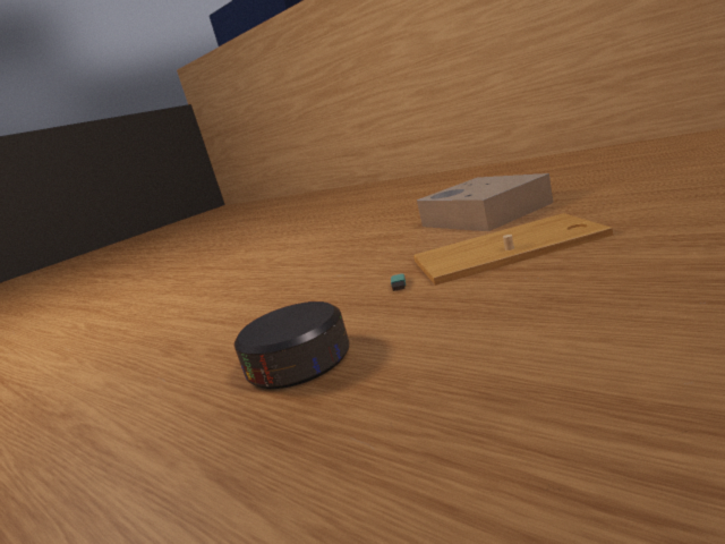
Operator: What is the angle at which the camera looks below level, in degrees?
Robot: ~16°.
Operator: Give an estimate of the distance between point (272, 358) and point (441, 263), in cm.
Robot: ~23.0 centimetres.
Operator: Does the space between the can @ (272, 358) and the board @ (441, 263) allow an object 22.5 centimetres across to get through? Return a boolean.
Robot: False
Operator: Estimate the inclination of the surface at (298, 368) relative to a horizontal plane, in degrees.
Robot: ~90°.
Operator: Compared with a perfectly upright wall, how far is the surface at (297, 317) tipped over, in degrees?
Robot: ~90°.
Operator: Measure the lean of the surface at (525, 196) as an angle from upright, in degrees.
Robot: ~0°.
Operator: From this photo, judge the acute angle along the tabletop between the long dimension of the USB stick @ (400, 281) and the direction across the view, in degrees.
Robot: ~86°.
